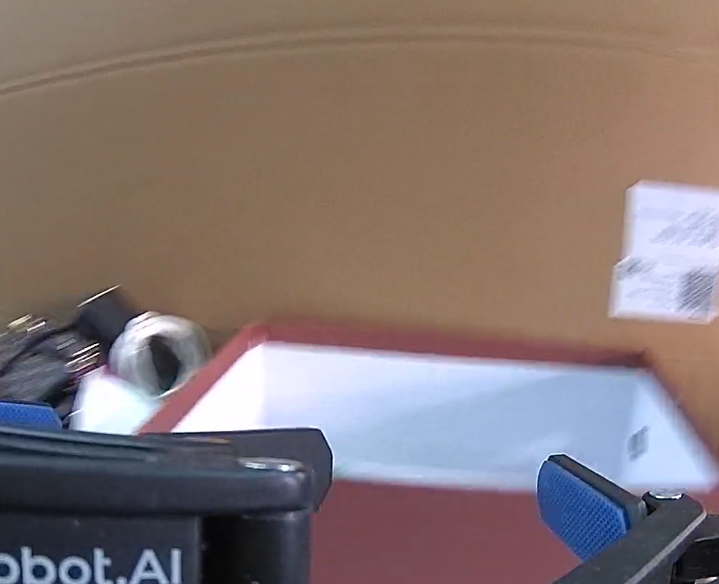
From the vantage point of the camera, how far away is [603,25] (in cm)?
34.2

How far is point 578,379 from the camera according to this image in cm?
39.6

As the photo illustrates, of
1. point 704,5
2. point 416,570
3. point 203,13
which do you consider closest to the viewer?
point 416,570

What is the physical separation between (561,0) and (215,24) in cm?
24.8

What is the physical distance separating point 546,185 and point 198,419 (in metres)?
0.265

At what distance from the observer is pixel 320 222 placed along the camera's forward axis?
418 millimetres

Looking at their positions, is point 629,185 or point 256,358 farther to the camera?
point 256,358

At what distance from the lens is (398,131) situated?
0.391 m

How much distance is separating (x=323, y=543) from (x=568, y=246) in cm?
25.2

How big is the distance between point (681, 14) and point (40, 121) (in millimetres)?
517

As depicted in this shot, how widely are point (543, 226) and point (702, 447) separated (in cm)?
18.1

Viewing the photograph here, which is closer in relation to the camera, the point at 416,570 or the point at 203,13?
the point at 416,570

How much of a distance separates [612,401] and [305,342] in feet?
0.746

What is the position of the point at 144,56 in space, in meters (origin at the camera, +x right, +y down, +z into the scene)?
(-0.168, -0.187, 0.420)

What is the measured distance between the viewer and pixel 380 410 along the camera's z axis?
1.408 ft

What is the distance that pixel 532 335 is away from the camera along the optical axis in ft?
1.324

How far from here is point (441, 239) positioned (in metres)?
0.402

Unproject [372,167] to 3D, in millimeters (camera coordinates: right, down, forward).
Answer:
(9, -85, 401)

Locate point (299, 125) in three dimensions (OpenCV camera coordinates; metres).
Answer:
(-0.042, -0.118, 0.405)

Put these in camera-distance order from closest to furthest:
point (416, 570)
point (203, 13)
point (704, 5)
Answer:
point (416, 570) → point (704, 5) → point (203, 13)

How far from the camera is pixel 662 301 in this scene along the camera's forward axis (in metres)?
0.377

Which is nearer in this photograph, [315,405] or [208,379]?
[208,379]

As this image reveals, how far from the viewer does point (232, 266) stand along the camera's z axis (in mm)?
442
